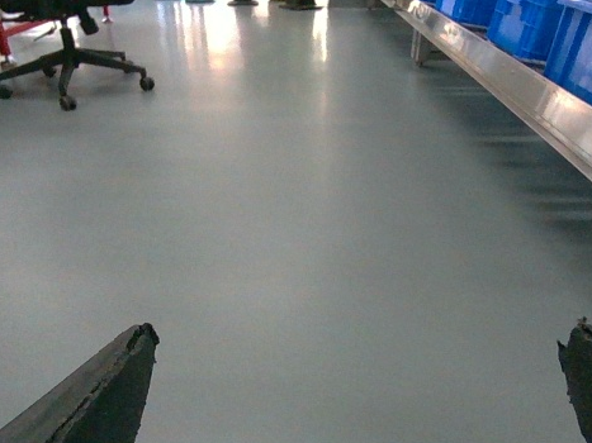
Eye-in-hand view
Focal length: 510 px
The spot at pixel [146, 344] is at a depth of 0.101 m.
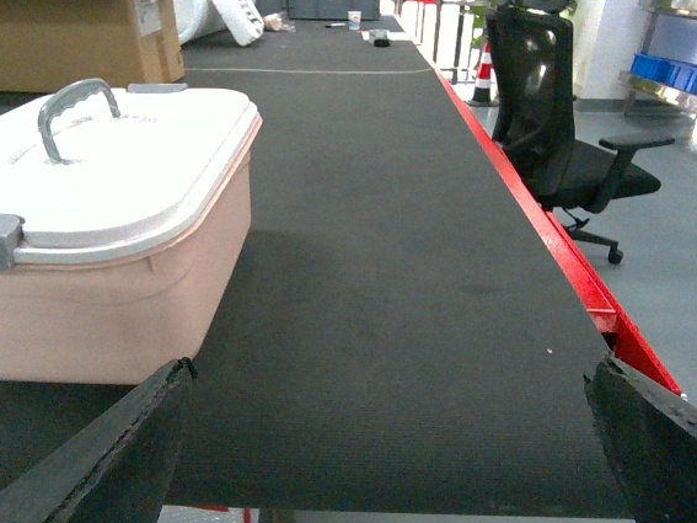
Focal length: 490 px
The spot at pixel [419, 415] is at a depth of 0.376 m.
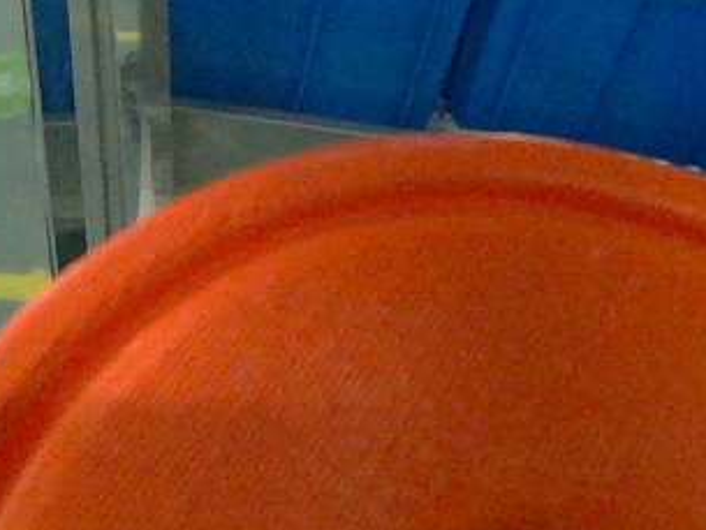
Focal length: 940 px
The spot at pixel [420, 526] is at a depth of 0.087 m.
